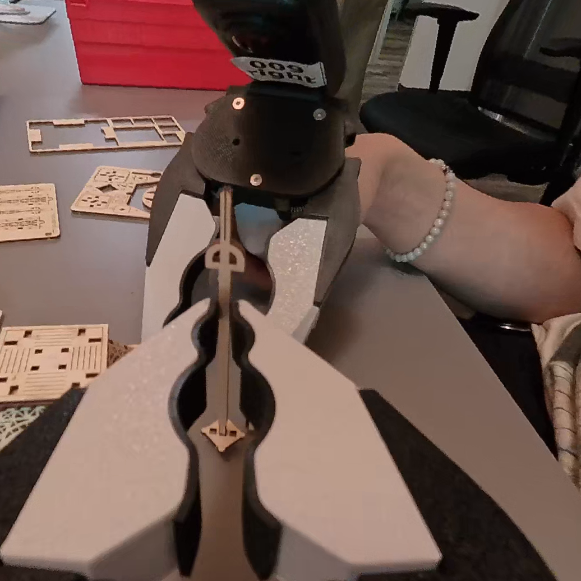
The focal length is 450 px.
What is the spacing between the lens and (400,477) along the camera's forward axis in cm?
7.7

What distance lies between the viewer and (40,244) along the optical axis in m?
0.308

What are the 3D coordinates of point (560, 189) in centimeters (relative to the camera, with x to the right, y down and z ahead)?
(60.7, -21.0, 121.8)

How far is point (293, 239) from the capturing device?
0.717 ft

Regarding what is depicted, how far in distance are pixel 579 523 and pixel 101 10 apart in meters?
0.712

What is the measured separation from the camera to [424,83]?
389.6 cm

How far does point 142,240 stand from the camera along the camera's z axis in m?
0.335

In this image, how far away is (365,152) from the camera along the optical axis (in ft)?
1.001

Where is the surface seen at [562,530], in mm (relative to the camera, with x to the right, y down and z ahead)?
(113, 105, 199)

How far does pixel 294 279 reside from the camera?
0.213 meters

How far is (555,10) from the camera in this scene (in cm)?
160.0

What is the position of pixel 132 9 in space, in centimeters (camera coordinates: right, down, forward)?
(-21.3, -35.3, 61.6)

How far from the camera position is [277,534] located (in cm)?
6.4
